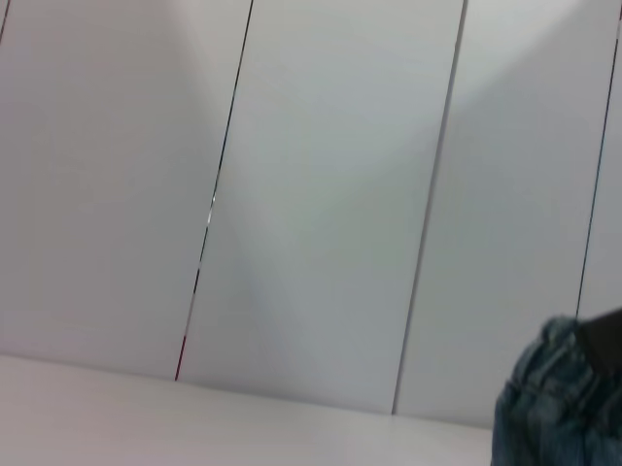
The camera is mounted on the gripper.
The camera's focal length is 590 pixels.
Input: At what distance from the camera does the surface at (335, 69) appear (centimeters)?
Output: about 108.1 centimeters
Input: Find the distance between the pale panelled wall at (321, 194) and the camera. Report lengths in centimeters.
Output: about 106.6 centimeters
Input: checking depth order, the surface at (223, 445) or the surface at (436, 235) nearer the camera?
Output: the surface at (223, 445)
